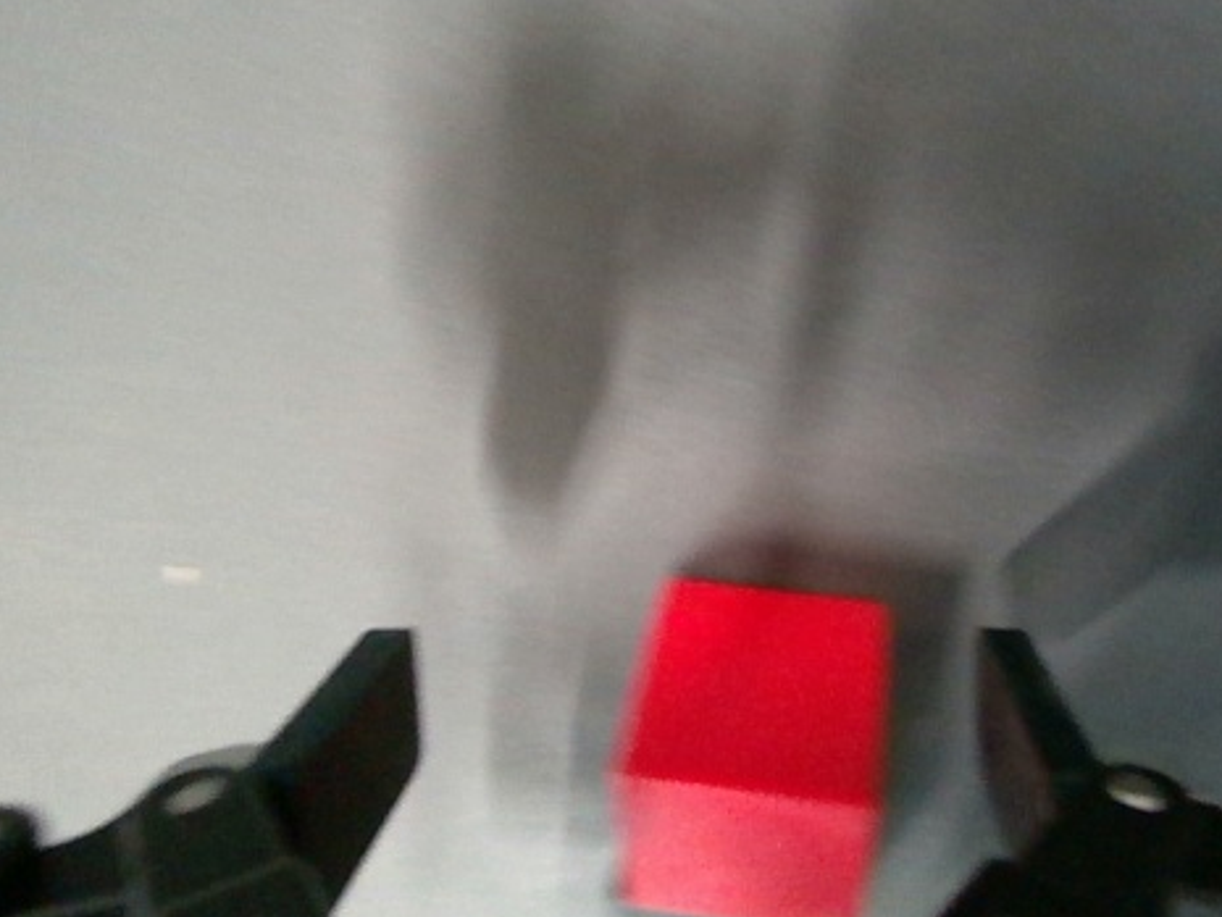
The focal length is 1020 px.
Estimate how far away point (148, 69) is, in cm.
12.6
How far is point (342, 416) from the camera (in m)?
0.151
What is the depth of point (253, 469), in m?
0.161
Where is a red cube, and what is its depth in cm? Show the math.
Location: (755, 731)
Opposite edges: (620, 740), (881, 772)
Size in the image = √((881 − 620)² + (772 − 740)²) = 263 px
Actual size ≈ 3.4 cm
Depth = focal length × actual size / size in the image = 1020 × 3.4 / 263 = 13.2 cm
